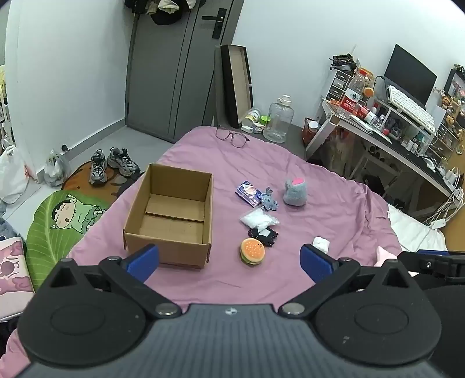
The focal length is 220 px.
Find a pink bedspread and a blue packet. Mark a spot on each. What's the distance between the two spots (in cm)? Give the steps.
Pink bedspread: at (341, 211), depth ~ 64.9 cm
Blue packet: at (247, 192), depth ~ 59.8 cm
Gap in the image plane ~ 32.7 cm
Depth gap = 64.9 - 59.8 = 5.1 cm
Straight-line distance = sqrt(gap in the image plane**2 + depth gap**2) = sqrt(32.7**2 + 5.1**2) = 33.1 cm
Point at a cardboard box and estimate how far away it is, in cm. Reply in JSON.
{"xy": [170, 213], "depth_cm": 49.7}
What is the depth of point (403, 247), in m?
0.611
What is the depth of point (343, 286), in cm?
7.2
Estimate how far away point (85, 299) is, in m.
0.054
